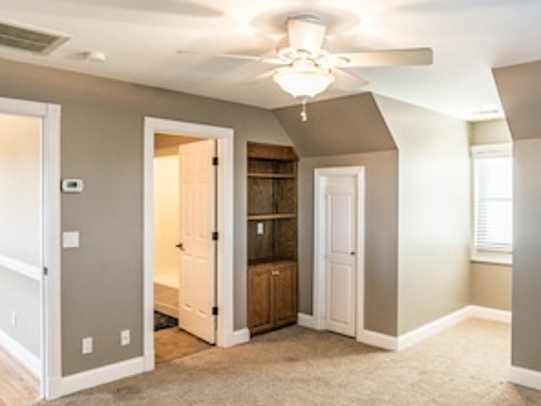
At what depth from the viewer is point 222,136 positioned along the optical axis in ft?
15.8

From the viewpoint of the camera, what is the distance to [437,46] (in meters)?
2.98

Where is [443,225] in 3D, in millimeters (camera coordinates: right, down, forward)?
(1999, 257, 5548)

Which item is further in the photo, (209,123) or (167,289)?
(167,289)

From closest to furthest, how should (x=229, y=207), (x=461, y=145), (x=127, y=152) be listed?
1. (x=127, y=152)
2. (x=229, y=207)
3. (x=461, y=145)

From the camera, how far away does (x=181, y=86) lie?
422 centimetres

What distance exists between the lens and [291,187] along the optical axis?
584 centimetres

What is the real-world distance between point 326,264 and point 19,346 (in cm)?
316

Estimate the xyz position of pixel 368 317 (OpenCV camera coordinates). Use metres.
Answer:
(1.03, 1.19, 5.11)

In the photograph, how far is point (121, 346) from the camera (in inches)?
163

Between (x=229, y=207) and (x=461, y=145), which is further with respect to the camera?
(x=461, y=145)

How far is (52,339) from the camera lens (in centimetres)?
376

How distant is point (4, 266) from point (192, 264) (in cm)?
181

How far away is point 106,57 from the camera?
339 cm

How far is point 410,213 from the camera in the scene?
16.5ft

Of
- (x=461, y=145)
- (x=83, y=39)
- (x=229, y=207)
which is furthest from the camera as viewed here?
(x=461, y=145)

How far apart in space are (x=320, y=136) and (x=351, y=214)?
3.03 feet

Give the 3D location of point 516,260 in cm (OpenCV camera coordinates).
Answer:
(204, 47, 397)

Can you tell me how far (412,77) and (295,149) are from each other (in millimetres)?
2120

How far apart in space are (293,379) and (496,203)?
3409 mm

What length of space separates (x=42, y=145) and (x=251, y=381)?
2.46 metres

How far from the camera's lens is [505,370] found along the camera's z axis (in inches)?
168

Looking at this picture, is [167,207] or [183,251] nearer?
[183,251]
